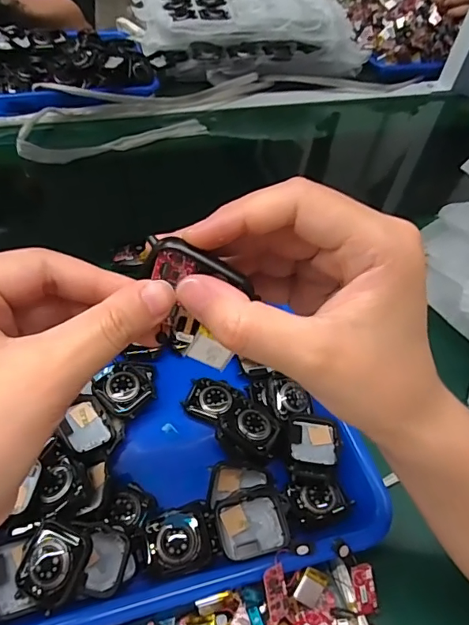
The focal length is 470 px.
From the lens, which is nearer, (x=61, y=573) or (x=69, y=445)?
(x=61, y=573)

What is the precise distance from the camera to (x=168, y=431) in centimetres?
34.8

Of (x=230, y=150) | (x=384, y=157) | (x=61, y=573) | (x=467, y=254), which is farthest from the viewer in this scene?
(x=230, y=150)

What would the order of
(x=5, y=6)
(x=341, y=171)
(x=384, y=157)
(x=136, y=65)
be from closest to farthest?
(x=136, y=65), (x=5, y=6), (x=384, y=157), (x=341, y=171)

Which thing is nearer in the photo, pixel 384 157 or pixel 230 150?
pixel 384 157

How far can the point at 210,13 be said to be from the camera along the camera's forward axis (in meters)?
0.742

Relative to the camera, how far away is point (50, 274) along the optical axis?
16.7 centimetres

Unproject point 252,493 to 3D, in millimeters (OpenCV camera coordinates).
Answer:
(11, 117, 301)

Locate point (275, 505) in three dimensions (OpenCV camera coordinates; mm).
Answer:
(26, 123, 297)

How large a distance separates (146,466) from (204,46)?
66.0 cm

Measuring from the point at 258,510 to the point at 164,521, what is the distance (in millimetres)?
60

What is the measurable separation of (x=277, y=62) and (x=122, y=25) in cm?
29.8

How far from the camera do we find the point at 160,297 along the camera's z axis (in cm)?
17.1

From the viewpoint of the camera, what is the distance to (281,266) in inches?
8.31

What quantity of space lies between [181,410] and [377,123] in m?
1.491

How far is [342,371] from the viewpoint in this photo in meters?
0.170

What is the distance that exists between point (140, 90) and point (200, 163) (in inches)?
54.38

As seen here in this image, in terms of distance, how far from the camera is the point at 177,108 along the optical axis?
0.699 meters

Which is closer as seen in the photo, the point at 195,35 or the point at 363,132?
the point at 195,35

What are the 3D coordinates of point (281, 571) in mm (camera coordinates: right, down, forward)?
(27, 151, 271)

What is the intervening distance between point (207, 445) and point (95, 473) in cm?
8.2

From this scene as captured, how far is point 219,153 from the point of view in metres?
2.056

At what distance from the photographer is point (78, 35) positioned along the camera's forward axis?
0.756 meters
